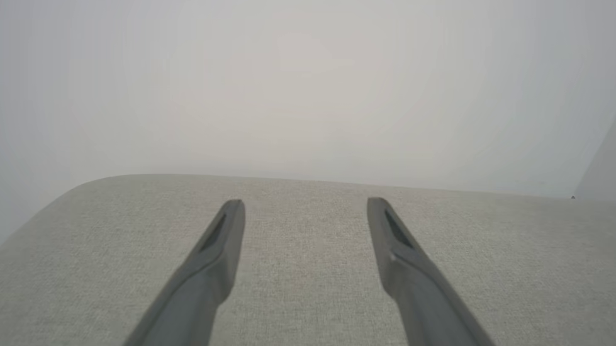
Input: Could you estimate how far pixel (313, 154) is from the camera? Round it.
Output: 62 cm
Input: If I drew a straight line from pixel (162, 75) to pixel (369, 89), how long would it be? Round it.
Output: 37 cm
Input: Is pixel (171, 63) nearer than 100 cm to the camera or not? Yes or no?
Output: Yes
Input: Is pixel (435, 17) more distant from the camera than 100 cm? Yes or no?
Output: No
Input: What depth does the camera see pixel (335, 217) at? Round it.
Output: 37 cm
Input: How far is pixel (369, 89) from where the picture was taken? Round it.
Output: 56 cm
